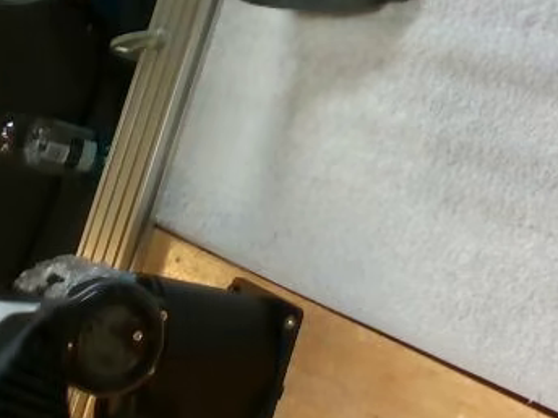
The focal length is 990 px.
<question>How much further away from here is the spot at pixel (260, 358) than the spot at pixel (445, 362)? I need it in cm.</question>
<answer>~8.5 centimeters.</answer>
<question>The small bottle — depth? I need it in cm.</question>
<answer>~132.4 centimeters.</answer>
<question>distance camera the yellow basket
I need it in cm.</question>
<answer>Not in frame.</answer>
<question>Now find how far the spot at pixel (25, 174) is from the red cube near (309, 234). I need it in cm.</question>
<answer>Red cube not found.</answer>
